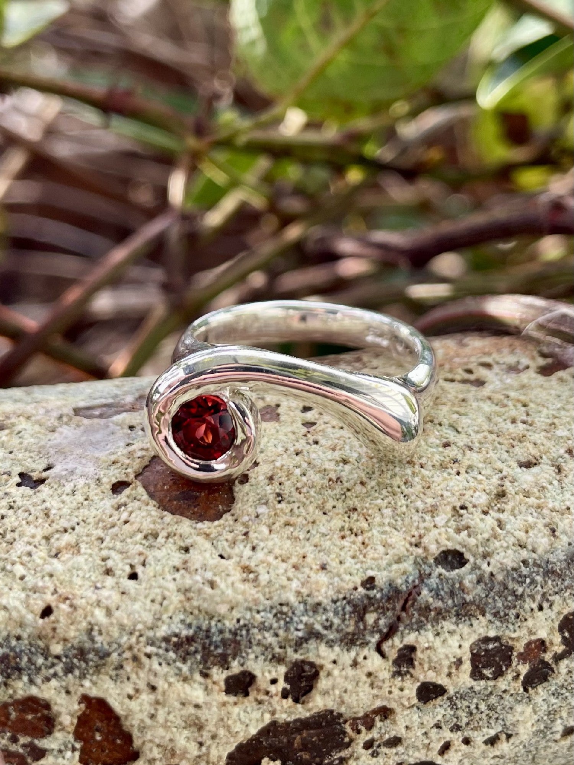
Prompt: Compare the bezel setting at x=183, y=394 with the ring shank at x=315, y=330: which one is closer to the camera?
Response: The bezel setting

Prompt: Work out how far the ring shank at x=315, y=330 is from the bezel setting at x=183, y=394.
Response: Approx. 28 mm

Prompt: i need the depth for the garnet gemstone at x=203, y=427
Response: Approx. 83 mm

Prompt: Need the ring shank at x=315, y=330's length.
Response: Approx. 23 mm

